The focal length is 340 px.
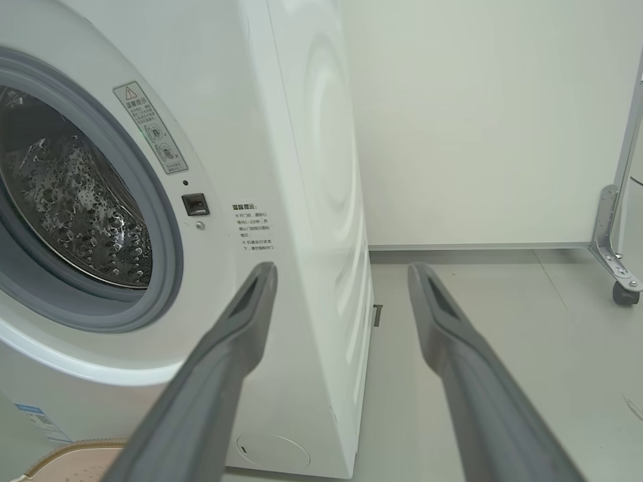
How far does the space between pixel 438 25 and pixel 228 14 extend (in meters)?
0.629

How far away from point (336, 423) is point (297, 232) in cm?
26.7

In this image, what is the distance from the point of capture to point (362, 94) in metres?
0.798

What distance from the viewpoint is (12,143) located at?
45.6cm

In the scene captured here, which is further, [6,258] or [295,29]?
[6,258]

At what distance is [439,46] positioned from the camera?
28.56 inches

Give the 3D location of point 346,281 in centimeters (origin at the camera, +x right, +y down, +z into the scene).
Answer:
(3.5, 6.0, 50.6)

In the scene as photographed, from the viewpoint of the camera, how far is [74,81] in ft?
0.950

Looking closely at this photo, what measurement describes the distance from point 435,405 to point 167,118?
0.608 meters

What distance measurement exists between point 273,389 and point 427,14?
0.758 m

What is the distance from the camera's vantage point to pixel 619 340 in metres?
0.651

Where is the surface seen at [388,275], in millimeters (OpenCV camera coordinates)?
(194, 98, 988)

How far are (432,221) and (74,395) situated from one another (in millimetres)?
839

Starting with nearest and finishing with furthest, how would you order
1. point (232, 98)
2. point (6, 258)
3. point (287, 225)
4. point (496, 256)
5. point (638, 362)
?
point (232, 98) → point (287, 225) → point (6, 258) → point (638, 362) → point (496, 256)

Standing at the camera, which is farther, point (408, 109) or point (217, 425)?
point (408, 109)

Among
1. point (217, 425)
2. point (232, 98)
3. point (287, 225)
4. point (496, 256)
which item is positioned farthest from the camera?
point (496, 256)

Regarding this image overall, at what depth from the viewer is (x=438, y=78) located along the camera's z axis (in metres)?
0.753

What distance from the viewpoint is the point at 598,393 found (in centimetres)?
56.0

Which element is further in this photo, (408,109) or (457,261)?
(457,261)

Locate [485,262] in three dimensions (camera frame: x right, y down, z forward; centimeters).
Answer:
(47.3, 6.0, 97.2)

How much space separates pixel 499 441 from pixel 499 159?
873 millimetres

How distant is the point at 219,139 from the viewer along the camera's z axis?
26.9 cm

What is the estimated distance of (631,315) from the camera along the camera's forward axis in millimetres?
704
